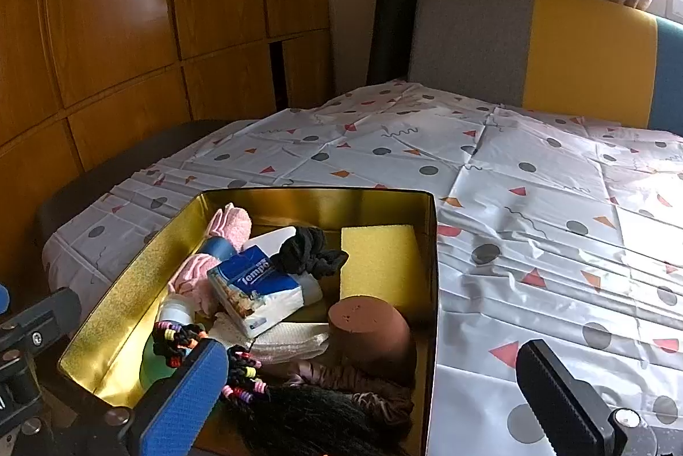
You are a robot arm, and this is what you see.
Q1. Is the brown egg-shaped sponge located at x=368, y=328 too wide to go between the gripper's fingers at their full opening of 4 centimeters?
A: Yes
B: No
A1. A

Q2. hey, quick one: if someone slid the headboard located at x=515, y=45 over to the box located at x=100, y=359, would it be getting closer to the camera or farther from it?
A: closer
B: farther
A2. A

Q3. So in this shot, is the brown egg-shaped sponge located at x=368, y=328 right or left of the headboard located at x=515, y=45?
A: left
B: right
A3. A

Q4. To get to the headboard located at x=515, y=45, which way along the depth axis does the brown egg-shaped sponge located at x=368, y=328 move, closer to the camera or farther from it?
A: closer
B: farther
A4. B

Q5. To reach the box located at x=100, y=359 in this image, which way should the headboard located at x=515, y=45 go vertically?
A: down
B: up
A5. A

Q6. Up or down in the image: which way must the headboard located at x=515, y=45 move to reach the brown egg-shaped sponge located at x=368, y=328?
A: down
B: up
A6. A

